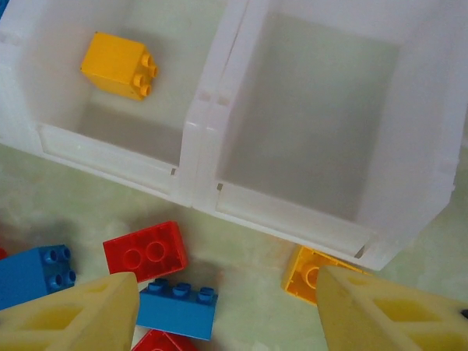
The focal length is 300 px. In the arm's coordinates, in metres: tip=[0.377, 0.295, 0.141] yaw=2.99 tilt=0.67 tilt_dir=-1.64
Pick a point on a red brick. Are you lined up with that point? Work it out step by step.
Red brick: at (145, 251)
Where the gripper would land if it went straight down: (238, 256)
Offset right in the image ≈ -0.060 m
Offset up in the image ≈ 0.005 m
Image right, in the arm's axes = (cos(yaw), sin(yaw)) = (cos(2.99), sin(2.99)) = (-0.989, 0.151)
Image up, in the arm's axes = (-sin(yaw), cos(yaw)) = (-0.151, -0.989)
Move = offset right × image right + offset up × image up = -0.060 × (-0.989, 0.151) + 0.005 × (-0.151, -0.989) = (0.059, -0.014) m
New position = tip + move = (0.377, 0.295) + (0.059, -0.014) = (0.436, 0.281) m
Distance to move = √(0.059² + (-0.014)²) = 0.061 m
Lined up (within 0.02 m)? 0.061 ≥ 0.02, so no
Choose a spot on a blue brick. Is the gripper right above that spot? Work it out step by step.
Blue brick: at (176, 308)
Where the gripper would land if it went straight down: (238, 256)
Offset right in the image ≈ -0.037 m
Offset up in the image ≈ -0.028 m
Image right, in the arm's axes = (cos(yaw), sin(yaw)) = (cos(2.99), sin(2.99)) = (-0.989, 0.151)
Image up, in the arm's axes = (-sin(yaw), cos(yaw)) = (-0.151, -0.989)
Move = offset right × image right + offset up × image up = -0.037 × (-0.989, 0.151) + (-0.028) × (-0.151, -0.989) = (0.041, 0.022) m
New position = tip + move = (0.377, 0.295) + (0.041, 0.022) = (0.418, 0.317) m
Distance to move = √(0.041² + 0.022²) = 0.047 m
Lined up (within 0.02 m)? 0.047 ≥ 0.02, so no
